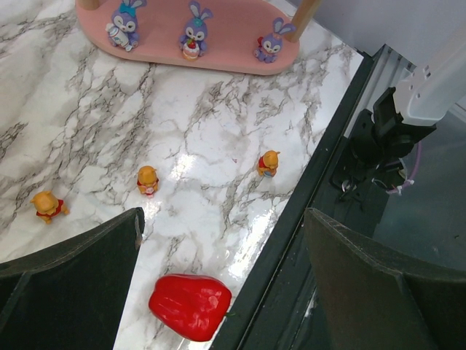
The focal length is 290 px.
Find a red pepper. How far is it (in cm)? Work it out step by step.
Location: (191, 302)
Endpoints: (155, 288), (222, 318)
Span in pixels = sqrt((222 - 155)^2 + (318 - 288)^2) = 73 px
True span: about 8.4 cm
Depth = focal length * true span / span in pixels = 290 * 8.4 / 73 = 33.4 cm
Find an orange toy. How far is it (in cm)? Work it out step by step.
Location: (49, 207)
Endpoints: (41, 192), (54, 216)
Span in pixels = sqrt((54 - 41)^2 + (216 - 192)^2) = 27 px
True span: about 3.3 cm
Depth = focal length * true span / span in pixels = 290 * 3.3 / 27 = 35.4 cm
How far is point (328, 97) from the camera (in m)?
0.573
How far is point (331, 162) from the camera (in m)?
0.519
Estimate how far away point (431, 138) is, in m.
0.611
